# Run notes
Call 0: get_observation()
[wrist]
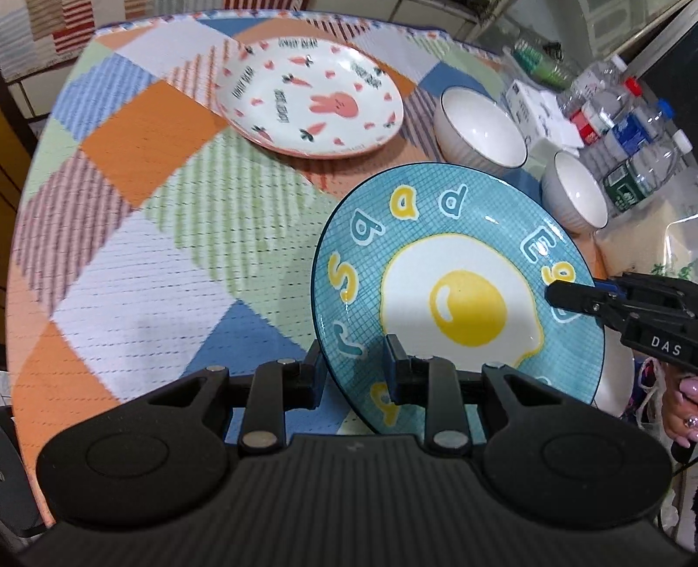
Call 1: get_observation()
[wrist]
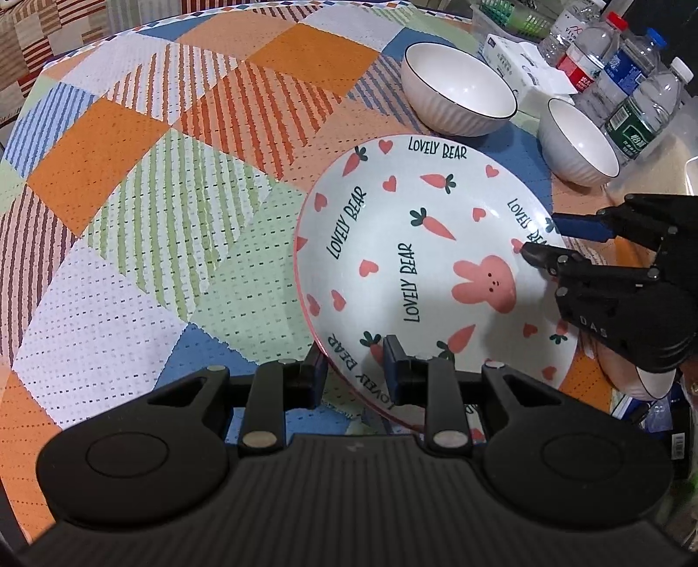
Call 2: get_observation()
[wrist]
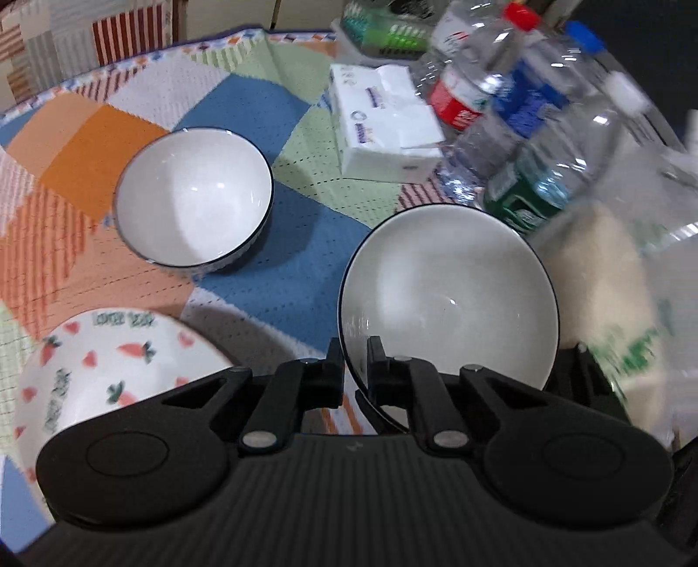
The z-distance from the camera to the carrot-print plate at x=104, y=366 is 0.17 m.
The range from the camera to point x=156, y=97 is 0.29 m.
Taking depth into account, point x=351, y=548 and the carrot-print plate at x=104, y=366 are 0.22 m apart.
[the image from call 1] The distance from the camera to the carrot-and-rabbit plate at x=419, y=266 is 0.20 m.
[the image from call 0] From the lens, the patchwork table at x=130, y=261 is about 0.22 m away.
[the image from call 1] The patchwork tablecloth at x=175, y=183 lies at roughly 0.22 m from the camera.
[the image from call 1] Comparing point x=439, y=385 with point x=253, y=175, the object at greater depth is point x=253, y=175.
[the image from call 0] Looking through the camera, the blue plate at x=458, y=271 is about 0.20 m away.
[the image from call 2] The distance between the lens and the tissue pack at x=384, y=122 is 0.29 m.
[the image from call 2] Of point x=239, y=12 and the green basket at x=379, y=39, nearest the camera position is the green basket at x=379, y=39.
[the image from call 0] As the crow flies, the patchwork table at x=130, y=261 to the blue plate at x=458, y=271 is 0.24 m.
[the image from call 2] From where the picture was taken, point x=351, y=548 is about 0.03 m away.
